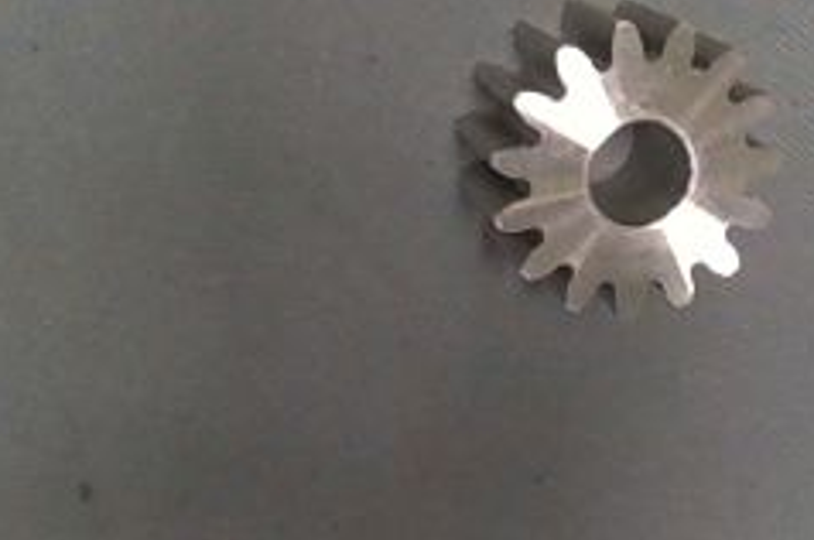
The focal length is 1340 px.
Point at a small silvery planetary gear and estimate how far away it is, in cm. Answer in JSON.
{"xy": [634, 155], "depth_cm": 18.8}
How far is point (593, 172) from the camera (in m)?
0.189
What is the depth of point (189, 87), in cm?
18.8
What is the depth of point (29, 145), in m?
0.187
